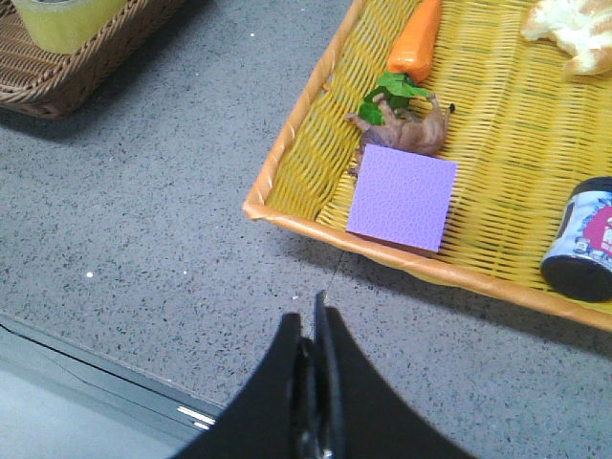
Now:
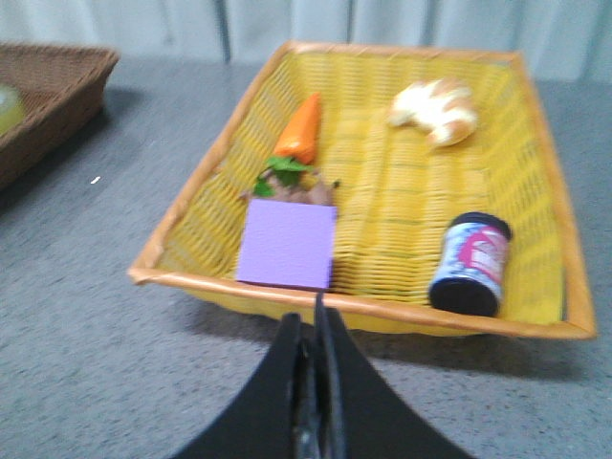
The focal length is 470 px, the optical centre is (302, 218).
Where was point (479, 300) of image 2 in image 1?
[599, 285]
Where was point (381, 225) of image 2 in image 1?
[497, 166]
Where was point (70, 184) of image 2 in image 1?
[173, 74]
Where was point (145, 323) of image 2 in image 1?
[251, 242]
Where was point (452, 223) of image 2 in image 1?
[583, 185]
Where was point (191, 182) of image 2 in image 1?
[303, 103]
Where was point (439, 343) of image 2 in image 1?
[540, 309]
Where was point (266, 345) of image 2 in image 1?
[363, 284]
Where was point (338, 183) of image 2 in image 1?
[453, 106]
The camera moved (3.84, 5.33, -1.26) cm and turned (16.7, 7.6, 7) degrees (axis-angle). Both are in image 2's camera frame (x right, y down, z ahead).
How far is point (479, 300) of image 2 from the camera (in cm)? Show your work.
In image 1: (599, 285)
Lens distortion: small
With the camera's turn undone = (599, 285) rotated by (-16.7, -7.6, -7) degrees = (550, 389)
Disparity in y = 389 − 300 = 89 px
Pixels from centre = 389 − 218 = 171 px
Depth = (focal length × move down − pixels from centre × move ahead) ÷ disparity = (470 × 5.33 − 171 × (-1.26)) ÷ 89 = (2505.1 − (-215.46)) ÷ 89 = 2720.56 ÷ 89 = 30.6 cm
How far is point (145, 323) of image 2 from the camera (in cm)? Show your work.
In image 1: (251, 242)
Lens distortion: small
With the camera's turn undone = (251, 242) rotated by (-16.7, -7.6, -7) degrees = (194, 399)
Disparity in y = 399 − 323 = 76 px
Pixels from centre = 399 − 218 = 181 px
Depth = (focal length × move down − pixels from centre × move ahead) ÷ disparity = (470 × 5.33 − 181 × (-1.26)) ÷ 76 = (2505.1 − (-228.06)) ÷ 76 = 2733.16 ÷ 76 = 36.0 cm
